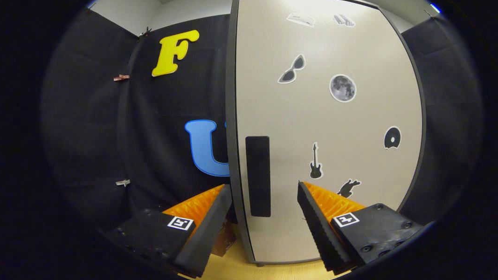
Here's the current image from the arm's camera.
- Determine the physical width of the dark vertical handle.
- 3.2 centimeters
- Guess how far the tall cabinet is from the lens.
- 20.2 centimeters
